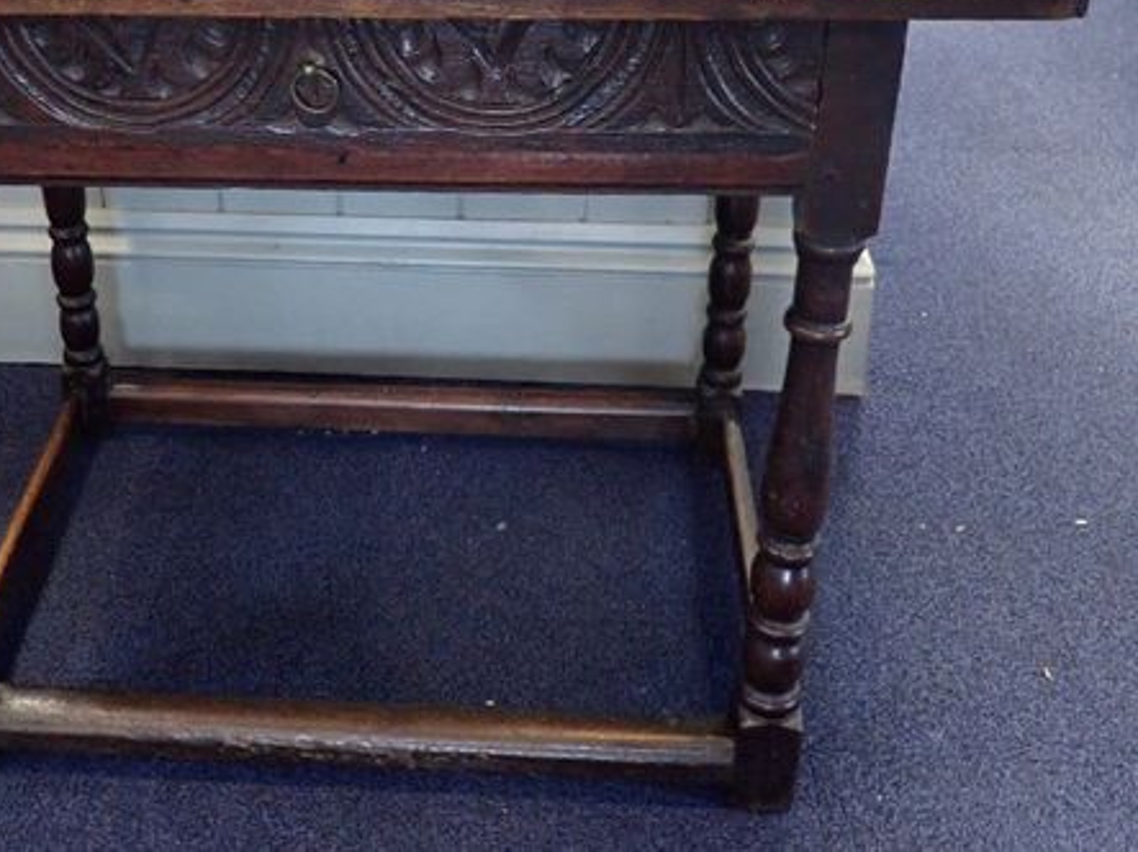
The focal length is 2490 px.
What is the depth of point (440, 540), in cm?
231.9
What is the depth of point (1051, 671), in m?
2.125
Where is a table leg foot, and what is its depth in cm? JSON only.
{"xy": [766, 760], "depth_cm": 197.4}
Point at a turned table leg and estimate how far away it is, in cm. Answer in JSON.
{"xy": [813, 401], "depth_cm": 185.3}
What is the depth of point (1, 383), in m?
2.577
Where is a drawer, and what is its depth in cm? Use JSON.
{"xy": [337, 88], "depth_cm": 173.8}
